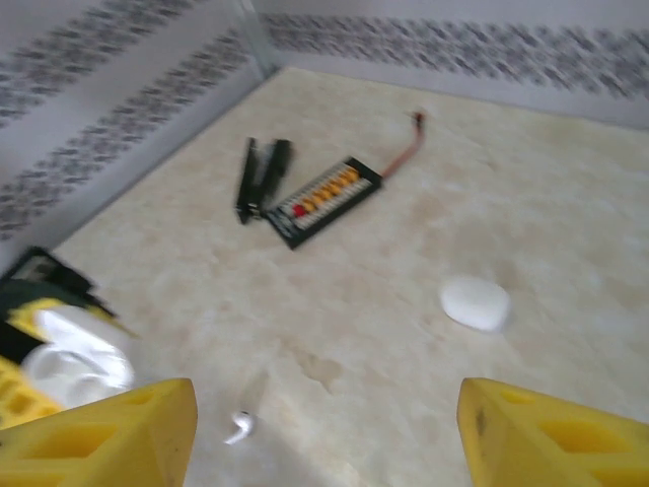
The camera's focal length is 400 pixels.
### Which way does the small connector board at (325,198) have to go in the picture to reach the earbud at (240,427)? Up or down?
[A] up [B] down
B

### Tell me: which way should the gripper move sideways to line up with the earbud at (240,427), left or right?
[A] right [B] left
B

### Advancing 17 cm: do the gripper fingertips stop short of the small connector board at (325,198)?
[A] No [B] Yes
B

